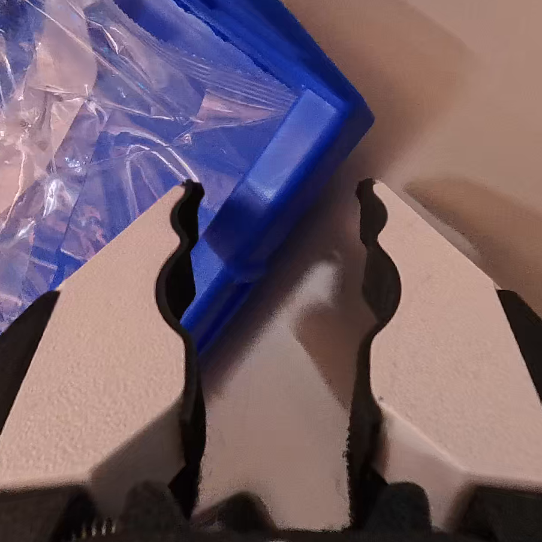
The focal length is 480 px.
Q1. Work out how far the spot at (105, 399) is from the camera's viewpoint.
A1. That's 2.9 inches.

Q2. How far does the spot at (148, 410) lie from the point of view of this shot?
A2. It's roughly 2.8 inches from the lens.

Q3. Along the viewing direction, how far away is the spot at (198, 31)?
A3. About 7.4 inches.

Q4. is the spot at (2, 279) more distant from the lens than the spot at (219, 318)
Return a boolean.
A4. True

Q5. I want to know how far the spot at (146, 341) is from the camera.
A5. 3.3 inches from the camera.

Q6. Roughly how far is the spot at (2, 279) from the spot at (105, 399) in the actual scene?
A6. Around 7.4 inches, point to point.

Q7. Quick one: depth of the spot at (109, 431)?
A7. 2.7 inches, roughly.

Q8. If you stretched a string from the spot at (219, 318) straight to the spot at (148, 410), how long would it be?
A8. They're about 4.0 inches apart.

